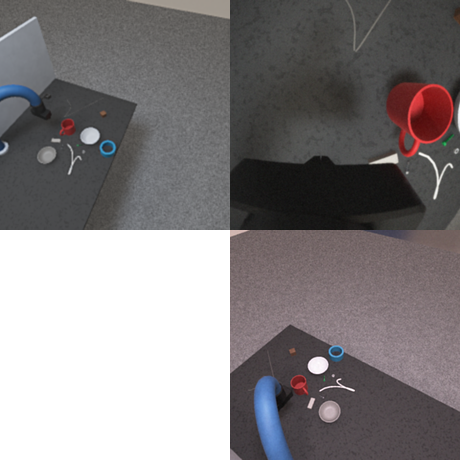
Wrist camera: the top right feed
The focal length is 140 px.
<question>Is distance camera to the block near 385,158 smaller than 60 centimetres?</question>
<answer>yes</answer>
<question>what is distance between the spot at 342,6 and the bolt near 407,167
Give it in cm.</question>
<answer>33.4</answer>
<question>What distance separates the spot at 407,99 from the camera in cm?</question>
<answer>17.5</answer>
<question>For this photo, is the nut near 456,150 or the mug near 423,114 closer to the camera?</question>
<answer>mug</answer>
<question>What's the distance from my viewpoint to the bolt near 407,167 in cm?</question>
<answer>27.4</answer>
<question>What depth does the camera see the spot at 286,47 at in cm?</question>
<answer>21.2</answer>
